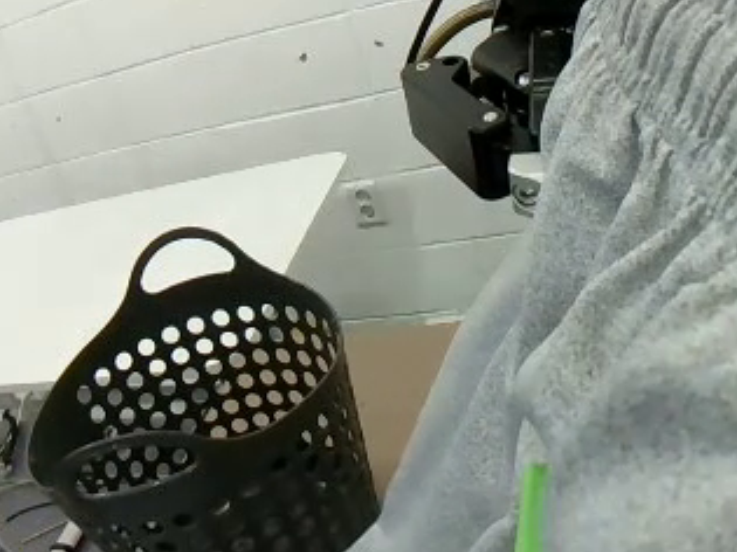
Quick one: depth of point (422, 157)?
6.1 feet.
Quick one: depth of point (66, 340)?
3.6 feet.
Quick one: depth of point (366, 319)?
7.0 feet.
Quick one: depth of point (171, 487)?
1.6 feet.
Quick one: depth of point (405, 181)?
6.2 feet.
Quick one: depth of point (183, 249)?
4.1 feet.
Can you tell how far point (356, 445) is from the camera?
1.9 feet.
How distant is point (356, 445) from point (183, 249)?
2.4 feet.
